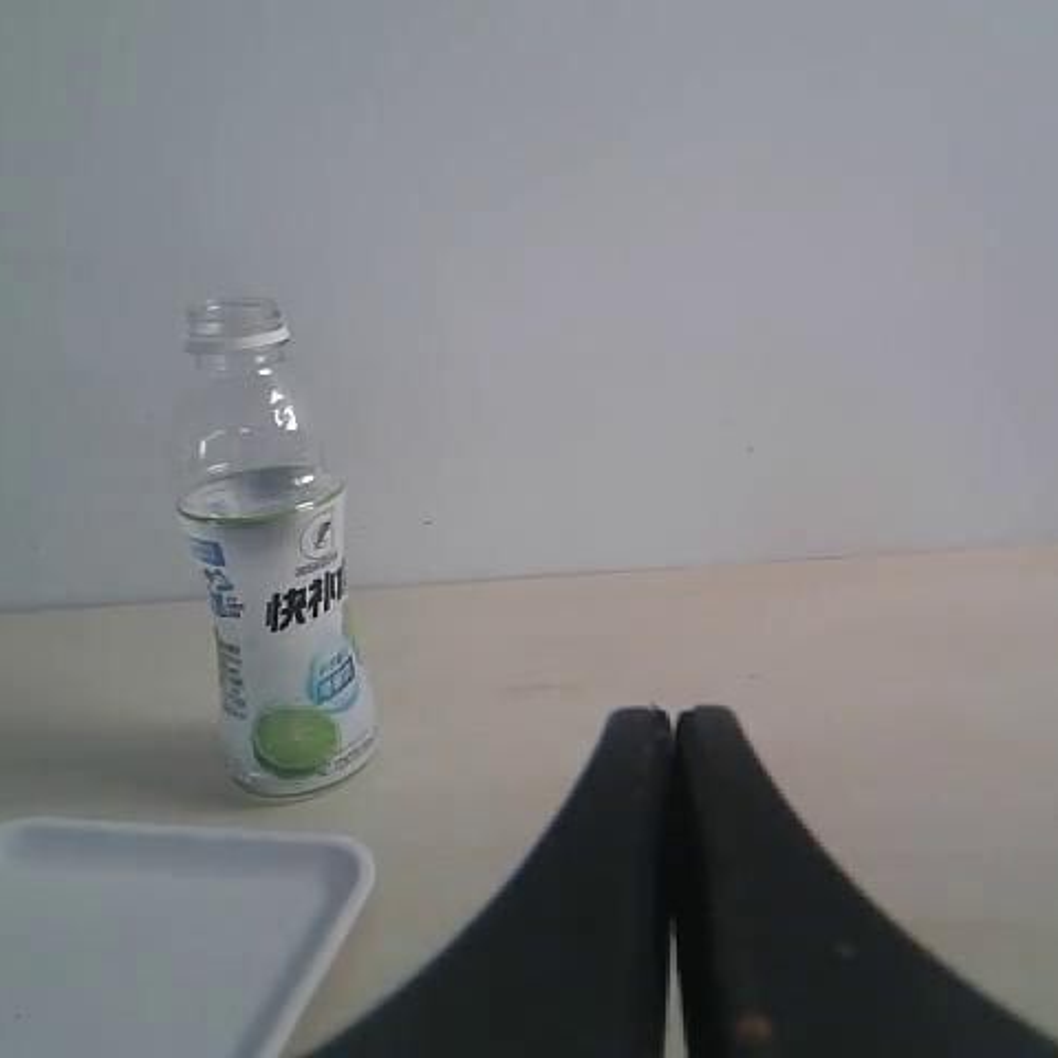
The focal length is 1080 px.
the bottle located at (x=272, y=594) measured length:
22.9 centimeters
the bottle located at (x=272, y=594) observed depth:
47.7 centimeters
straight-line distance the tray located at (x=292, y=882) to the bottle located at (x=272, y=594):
12.2 centimeters
